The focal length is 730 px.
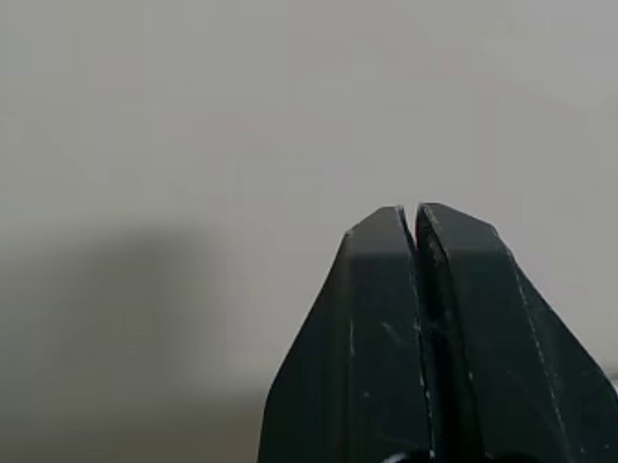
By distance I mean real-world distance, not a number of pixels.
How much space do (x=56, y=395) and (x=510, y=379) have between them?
0.063 meters

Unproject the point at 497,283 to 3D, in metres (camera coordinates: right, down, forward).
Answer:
(0.019, 0.005, 0.074)

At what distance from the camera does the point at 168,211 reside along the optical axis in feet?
0.426

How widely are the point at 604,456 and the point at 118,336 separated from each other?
2.85 inches

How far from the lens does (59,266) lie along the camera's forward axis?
0.112m

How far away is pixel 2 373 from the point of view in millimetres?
99

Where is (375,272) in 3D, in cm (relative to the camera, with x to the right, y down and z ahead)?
(0.7, 0.4, 7.6)

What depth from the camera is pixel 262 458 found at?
0.064 meters

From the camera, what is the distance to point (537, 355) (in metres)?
0.066

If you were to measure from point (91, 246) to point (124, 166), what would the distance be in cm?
1.9

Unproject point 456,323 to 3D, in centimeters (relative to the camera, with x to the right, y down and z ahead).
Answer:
(1.4, 0.9, 6.9)

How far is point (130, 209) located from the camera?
0.413ft

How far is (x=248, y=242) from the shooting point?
135mm

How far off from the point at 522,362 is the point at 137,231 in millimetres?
77

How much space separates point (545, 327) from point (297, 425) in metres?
0.025

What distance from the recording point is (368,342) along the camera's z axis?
0.068 m

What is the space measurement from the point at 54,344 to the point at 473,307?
0.205 feet

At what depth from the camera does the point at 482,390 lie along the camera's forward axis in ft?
0.206
